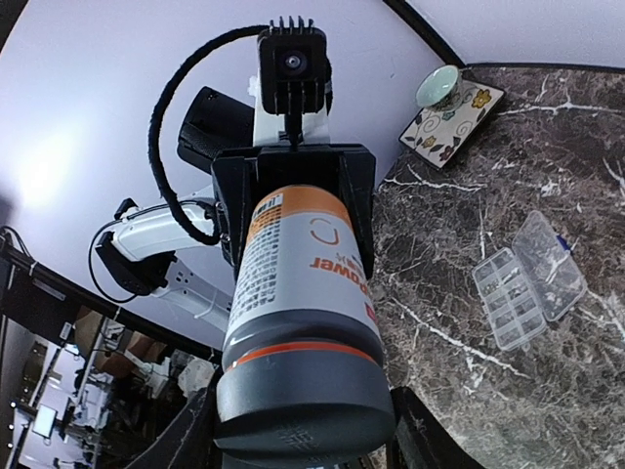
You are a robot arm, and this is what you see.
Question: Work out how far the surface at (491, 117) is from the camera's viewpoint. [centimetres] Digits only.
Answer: 53.6

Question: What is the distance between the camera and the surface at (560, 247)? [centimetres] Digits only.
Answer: 33.3

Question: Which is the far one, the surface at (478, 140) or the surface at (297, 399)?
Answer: surface at (478, 140)

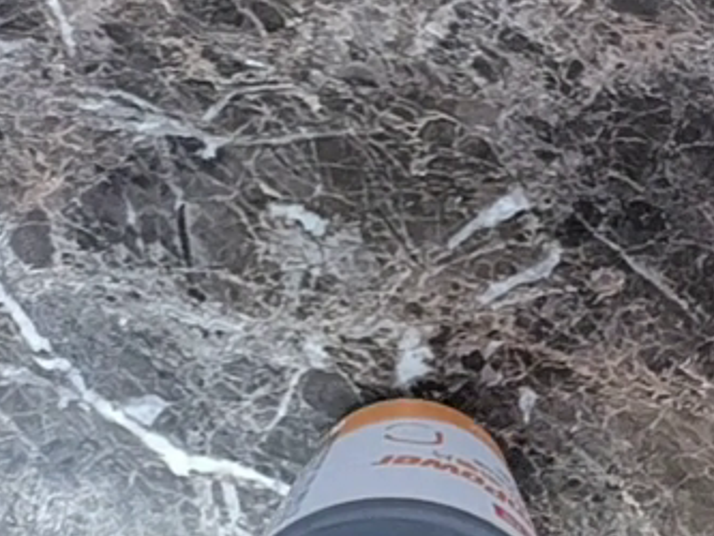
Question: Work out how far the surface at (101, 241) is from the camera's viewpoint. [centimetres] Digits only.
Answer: 19.7

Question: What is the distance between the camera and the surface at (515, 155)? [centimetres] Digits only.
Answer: 18.0

